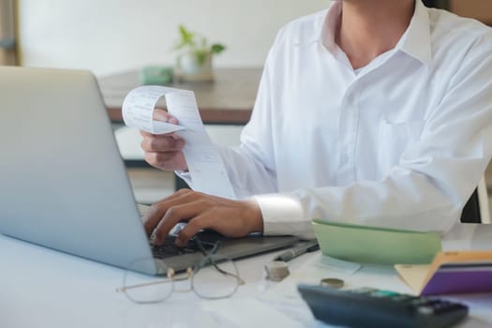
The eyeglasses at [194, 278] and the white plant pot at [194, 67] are 198.9 centimetres apart.
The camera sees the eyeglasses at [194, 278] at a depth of 152.0 centimetres.
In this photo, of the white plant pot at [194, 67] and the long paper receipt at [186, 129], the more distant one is the white plant pot.
